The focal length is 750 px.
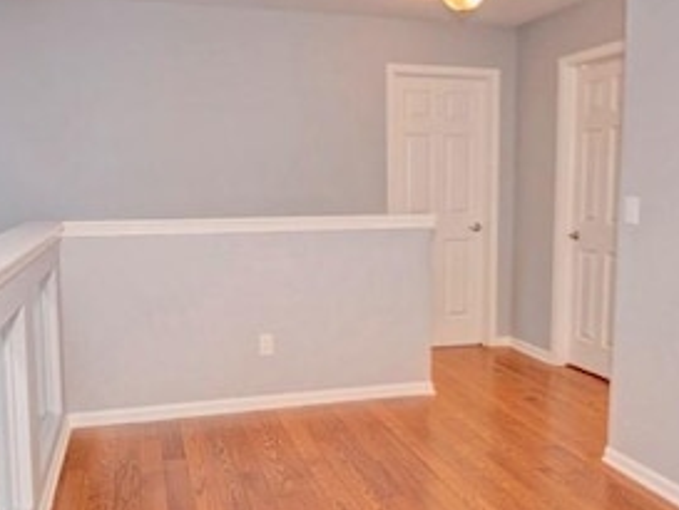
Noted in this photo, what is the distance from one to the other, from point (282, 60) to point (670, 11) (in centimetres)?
272

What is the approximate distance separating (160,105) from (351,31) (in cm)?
134

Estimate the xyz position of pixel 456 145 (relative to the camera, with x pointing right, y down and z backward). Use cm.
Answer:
(85, -79, -533)

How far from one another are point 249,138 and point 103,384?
186cm

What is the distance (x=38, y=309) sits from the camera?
3162 mm

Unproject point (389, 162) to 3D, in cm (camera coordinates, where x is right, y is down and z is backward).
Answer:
(35, -63, -512)

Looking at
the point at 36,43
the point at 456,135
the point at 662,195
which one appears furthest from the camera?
the point at 456,135

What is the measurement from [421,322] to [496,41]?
2269 mm

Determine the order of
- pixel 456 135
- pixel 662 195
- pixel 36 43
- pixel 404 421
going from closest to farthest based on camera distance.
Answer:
pixel 662 195 < pixel 404 421 < pixel 36 43 < pixel 456 135

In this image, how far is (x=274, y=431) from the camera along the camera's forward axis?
366 centimetres

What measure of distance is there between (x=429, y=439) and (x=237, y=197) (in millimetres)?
2146

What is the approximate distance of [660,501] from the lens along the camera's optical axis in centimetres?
278

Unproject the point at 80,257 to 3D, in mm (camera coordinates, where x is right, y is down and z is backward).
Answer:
(-1253, 12, -3733)

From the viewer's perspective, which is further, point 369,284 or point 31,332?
point 369,284

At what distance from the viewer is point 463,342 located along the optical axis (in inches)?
216

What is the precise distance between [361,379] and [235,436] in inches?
33.2

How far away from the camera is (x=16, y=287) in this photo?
2.40 meters

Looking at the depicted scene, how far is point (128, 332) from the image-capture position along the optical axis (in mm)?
3816

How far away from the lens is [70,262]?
3716mm

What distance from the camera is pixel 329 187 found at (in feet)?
16.5

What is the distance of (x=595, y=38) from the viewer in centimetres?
442

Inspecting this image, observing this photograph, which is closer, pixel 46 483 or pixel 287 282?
pixel 46 483

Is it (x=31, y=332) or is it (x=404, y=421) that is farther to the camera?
(x=404, y=421)
